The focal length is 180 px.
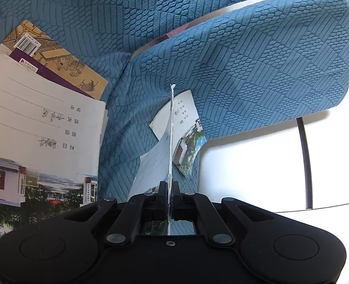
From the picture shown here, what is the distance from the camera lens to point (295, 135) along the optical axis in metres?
0.526

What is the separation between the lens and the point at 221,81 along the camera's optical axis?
15.62 inches

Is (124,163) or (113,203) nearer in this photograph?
(113,203)

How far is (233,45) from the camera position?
0.983 feet

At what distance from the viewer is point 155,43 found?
336 mm

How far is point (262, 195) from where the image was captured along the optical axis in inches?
20.24

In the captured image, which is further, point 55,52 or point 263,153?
point 263,153

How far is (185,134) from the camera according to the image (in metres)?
0.502

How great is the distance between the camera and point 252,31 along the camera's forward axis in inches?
10.47

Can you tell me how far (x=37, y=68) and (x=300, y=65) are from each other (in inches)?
18.81

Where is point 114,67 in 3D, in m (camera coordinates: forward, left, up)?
(0.314, 0.114, 0.141)

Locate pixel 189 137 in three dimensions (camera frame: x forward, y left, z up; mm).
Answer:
(517, -41, 12)

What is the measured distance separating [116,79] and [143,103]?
2.82 inches

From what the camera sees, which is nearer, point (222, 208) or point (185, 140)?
point (222, 208)

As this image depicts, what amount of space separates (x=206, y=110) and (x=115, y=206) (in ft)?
1.472

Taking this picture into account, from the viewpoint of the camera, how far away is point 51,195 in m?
0.154

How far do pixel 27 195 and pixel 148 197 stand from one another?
0.134 m
